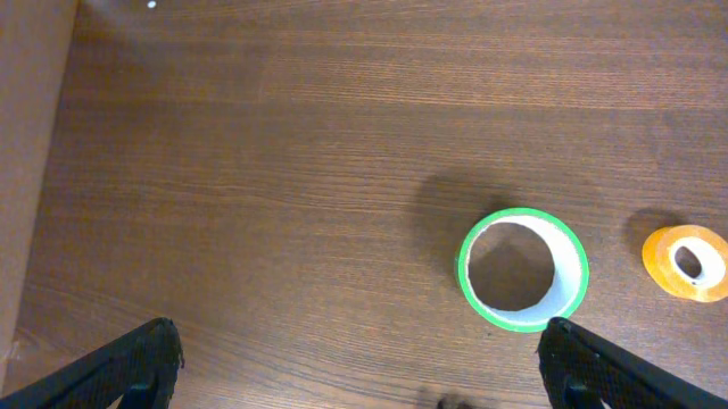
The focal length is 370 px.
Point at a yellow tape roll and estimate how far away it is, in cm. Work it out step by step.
Position in the image: (703, 289)
Opposite edges: (685, 225), (685, 298)
Span in pixels = 298 - 225 = 73 px
Physical span ≈ 5.5 cm
Depth = focal length × physical span / span in pixels = 370 × 5.5 / 73 = 27.9 cm
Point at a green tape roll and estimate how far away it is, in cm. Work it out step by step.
Position in the image: (560, 302)
Opposite edges: (466, 298), (578, 240)
Span in pixels = √((578 - 466)² + (298 - 240)²) = 126 px
Physical span ≈ 8.9 cm
Depth = focal length × physical span / span in pixels = 370 × 8.9 / 126 = 26.1 cm
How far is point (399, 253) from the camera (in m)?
0.333
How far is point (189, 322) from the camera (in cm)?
36.0
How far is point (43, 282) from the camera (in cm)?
39.7
